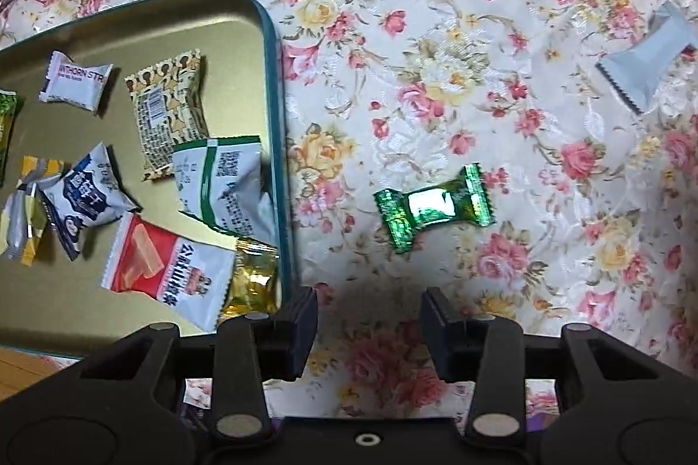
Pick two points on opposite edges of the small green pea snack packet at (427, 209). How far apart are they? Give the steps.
Actual size ≈ 5.4 cm
Edge pixels: (385, 223), (486, 191)
Size in the image = √((486 − 385)² + (223 − 191)²) = 106 px
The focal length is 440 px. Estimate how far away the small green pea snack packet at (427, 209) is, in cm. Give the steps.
Depth = focal length × actual size ÷ size in the image = 440 × 5.4 ÷ 106 = 22.4 cm
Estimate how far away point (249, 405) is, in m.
0.07
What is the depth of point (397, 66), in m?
0.23
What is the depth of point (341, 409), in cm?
21.3
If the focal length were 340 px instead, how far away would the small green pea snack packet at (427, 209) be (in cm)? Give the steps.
Depth = focal length × actual size ÷ size in the image = 340 × 5.4 ÷ 106 = 17.3 cm
